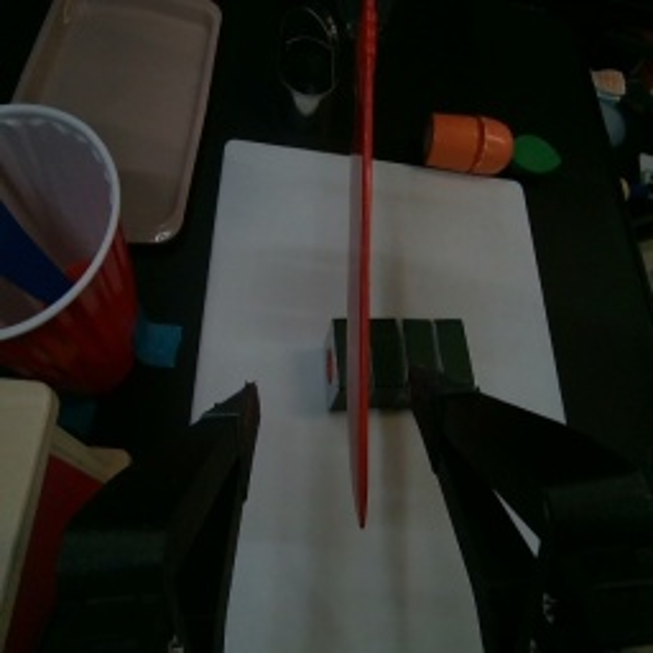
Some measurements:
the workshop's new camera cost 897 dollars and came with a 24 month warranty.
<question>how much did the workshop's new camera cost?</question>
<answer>897 dollars</answer>
<question>Find the depth of the cup located at x=67, y=230.</question>
<answer>25.9 cm or so.</answer>
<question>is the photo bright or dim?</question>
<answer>it's pretty dim, with a lot of the scene in dark shadow.</answer>
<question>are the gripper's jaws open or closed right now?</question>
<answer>they're open</answer>
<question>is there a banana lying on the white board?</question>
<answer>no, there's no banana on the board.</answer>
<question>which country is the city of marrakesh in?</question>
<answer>marrakesh is in morocco.</answer>
